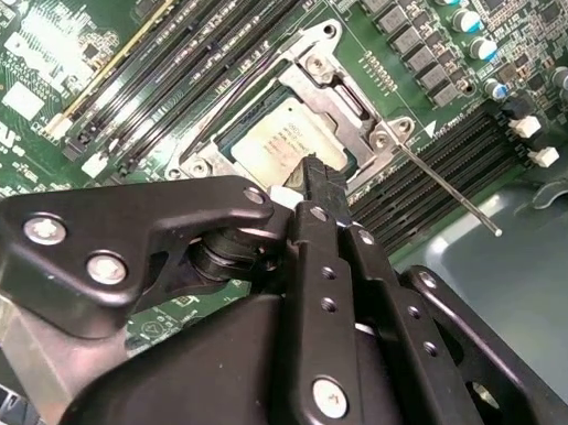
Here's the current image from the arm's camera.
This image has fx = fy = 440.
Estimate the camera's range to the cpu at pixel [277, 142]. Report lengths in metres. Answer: Looks like 0.193 metres.
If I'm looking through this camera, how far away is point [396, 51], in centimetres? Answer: Roughly 18.4 centimetres.
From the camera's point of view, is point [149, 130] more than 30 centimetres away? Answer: no
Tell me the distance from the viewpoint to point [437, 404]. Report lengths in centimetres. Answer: About 7.3 centimetres.
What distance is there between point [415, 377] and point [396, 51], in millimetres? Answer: It's about 145 millimetres.
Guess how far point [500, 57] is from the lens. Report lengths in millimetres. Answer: About 189 millimetres from the camera.
